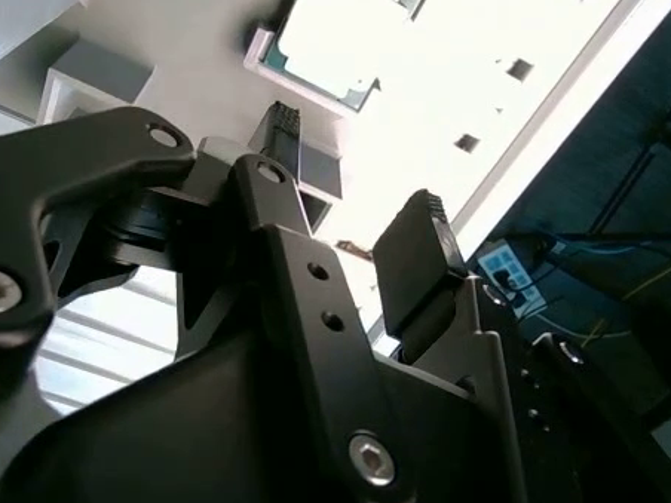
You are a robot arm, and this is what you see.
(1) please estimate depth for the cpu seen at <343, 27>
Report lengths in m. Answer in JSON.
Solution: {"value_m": 0.240}
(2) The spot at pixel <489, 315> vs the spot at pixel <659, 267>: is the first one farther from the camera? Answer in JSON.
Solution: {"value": false}
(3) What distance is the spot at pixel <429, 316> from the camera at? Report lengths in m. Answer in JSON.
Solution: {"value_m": 0.136}
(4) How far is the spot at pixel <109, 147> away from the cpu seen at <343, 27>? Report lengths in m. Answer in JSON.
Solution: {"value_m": 0.163}
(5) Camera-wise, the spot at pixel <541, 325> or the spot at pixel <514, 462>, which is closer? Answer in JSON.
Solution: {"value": "spot at pixel <514, 462>"}
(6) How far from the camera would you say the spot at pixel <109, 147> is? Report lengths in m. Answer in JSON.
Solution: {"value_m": 0.099}
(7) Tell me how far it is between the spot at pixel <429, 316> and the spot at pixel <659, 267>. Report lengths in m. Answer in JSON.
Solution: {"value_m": 1.405}
